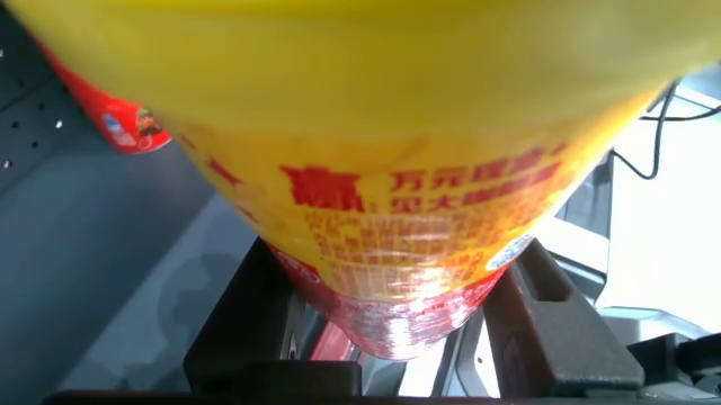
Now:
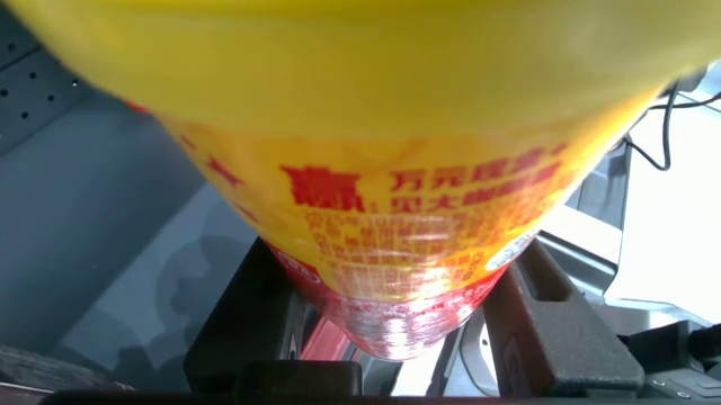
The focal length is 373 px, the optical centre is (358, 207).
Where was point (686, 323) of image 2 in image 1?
[673, 336]
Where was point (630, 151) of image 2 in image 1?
[612, 160]
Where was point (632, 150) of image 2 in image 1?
[615, 158]
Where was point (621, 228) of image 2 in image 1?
[608, 237]
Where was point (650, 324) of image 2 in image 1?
[640, 333]
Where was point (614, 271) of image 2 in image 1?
[603, 280]
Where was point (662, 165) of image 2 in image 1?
[648, 174]
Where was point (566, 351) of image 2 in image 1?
on the gripper
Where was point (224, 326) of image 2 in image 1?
on the gripper
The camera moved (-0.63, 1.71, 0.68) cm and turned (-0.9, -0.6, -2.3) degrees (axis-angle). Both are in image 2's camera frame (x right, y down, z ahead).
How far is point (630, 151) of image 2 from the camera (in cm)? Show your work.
Same point in image 1: (612, 160)
Lens distortion: small
Without the rotation = (612, 160) rotated by (0.9, 0.6, 2.3) degrees = (620, 164)
Shift in y = 164 − 151 = 13 px
Pixels from centre = 164 − 207 = -43 px
Depth = (focal length × move down − pixels from centre × move ahead) ÷ shift = (373 × 1.71 − (-43) × 0.68) ÷ 13 = (637.83 − (-29.24)) ÷ 13 = 667.07 ÷ 13 = 51.3 cm
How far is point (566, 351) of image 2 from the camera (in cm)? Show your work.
Same point in image 1: it moves with the camera, so can't triangulate
Depth ≈ 6.9 cm
